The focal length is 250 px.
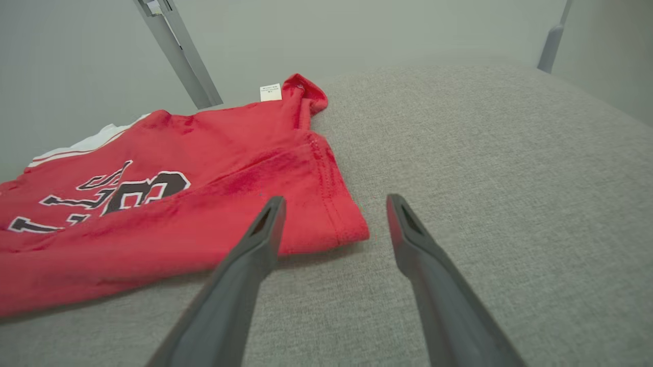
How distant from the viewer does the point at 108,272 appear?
0.149 meters

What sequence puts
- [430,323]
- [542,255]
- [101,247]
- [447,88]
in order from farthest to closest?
[447,88]
[101,247]
[542,255]
[430,323]

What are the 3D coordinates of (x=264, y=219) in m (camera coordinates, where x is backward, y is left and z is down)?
(-0.093, 0.023, 0.014)

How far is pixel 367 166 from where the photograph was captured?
200mm

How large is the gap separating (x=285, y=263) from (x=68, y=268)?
0.137 m

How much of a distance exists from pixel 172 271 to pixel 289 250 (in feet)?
0.245

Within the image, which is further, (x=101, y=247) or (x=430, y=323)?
(x=101, y=247)

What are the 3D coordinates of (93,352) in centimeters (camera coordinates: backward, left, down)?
(-13.5, 13.3, 9.7)

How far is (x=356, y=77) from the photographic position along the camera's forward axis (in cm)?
34.5

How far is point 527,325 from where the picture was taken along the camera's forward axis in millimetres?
114

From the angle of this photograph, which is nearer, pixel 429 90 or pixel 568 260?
pixel 568 260

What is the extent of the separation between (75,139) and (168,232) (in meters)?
0.805

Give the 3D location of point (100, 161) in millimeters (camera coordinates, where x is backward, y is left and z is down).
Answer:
(-274, 254, -24)

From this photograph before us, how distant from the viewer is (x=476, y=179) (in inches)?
6.89

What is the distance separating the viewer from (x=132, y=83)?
0.609m

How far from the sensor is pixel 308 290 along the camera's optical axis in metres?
0.140

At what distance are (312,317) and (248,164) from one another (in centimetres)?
11.6

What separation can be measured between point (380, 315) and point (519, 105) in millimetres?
235

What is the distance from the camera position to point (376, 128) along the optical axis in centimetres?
23.6

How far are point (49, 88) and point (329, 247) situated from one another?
0.857 metres

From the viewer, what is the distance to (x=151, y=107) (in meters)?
0.656

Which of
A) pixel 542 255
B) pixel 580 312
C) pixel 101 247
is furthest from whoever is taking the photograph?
pixel 101 247

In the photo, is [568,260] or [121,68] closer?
[568,260]
